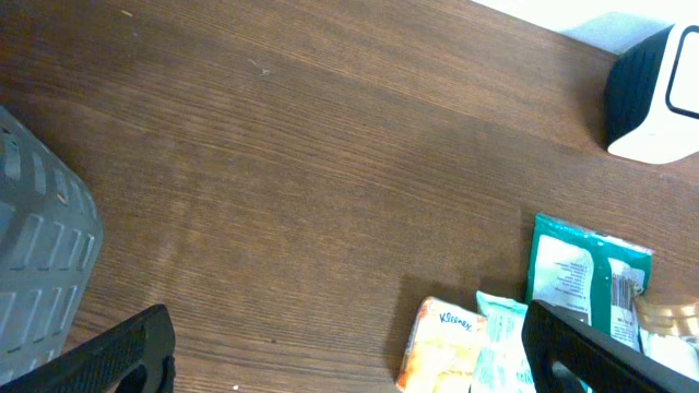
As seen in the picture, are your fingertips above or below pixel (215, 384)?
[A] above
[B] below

A

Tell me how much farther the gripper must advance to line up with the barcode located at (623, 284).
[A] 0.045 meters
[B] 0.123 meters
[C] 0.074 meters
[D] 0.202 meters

D

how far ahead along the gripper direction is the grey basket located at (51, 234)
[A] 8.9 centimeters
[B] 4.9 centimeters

A

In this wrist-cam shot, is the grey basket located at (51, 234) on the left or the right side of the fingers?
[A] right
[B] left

B

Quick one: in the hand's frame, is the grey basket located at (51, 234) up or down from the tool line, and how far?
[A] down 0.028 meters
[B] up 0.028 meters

A

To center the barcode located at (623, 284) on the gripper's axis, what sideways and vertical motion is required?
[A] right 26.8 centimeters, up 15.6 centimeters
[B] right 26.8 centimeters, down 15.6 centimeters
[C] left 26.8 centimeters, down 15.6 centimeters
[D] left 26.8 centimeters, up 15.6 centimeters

B

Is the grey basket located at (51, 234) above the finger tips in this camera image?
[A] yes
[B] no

A

